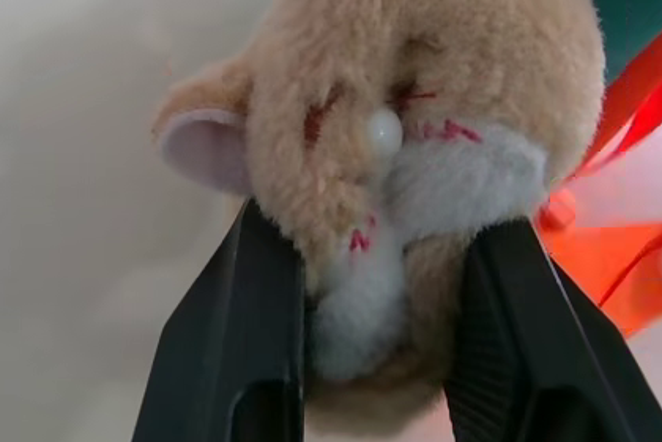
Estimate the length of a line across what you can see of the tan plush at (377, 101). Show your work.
Physical size ≈ 3.9 cm
Opposite edges: (268, 10), (516, 217)
Size in pixels = √((516 - 268)² + (217 - 10)²) = 323 px
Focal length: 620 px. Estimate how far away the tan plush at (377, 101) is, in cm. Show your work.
Distance from the camera = focal length · physical size / size in pixels = 620 · 3.9 / 323 = 7.5 cm
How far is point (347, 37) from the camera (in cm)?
7.1
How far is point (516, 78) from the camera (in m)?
0.072
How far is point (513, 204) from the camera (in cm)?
7.3
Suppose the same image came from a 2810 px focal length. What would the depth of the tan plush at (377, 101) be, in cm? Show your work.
Distance from the camera = focal length · physical size / size in pixels = 2810 · 3.9 / 323 = 33.9 cm
